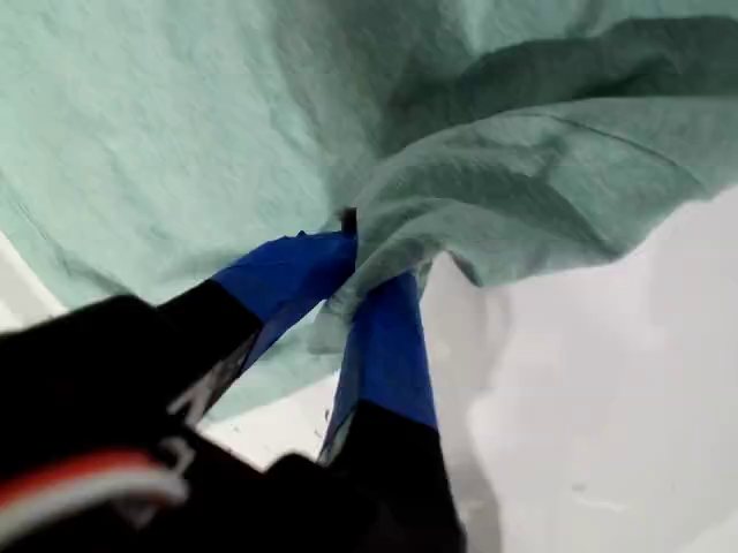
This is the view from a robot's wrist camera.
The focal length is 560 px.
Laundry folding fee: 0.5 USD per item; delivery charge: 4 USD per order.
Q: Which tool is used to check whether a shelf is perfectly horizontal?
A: A spirit level
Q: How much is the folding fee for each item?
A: 0.5 USD per item
Q: What is the depth value of the tshirt @ 174,115 (centimetres)?
A: 24.5
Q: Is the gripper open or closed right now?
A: Closed on the fabric
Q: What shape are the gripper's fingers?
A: They are long and narrow, tapering toward the tips.
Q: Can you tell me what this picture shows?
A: A black gripper with blue-wrapped fingertips is pinching a piece of pale green fabric over a white surface.
